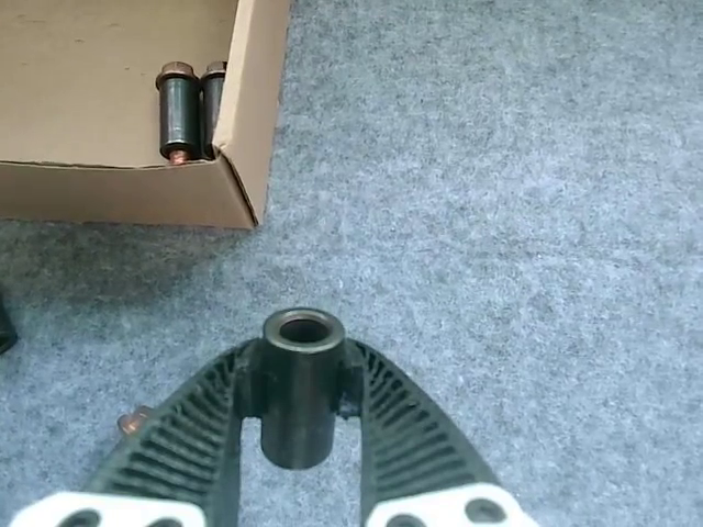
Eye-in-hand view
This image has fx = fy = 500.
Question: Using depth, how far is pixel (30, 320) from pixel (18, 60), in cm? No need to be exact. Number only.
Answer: 14

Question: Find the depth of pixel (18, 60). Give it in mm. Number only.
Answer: 258

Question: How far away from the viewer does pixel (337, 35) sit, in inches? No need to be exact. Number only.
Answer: 10

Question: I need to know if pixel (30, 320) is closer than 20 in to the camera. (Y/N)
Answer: Y

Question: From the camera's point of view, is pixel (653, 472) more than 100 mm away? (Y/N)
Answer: Y

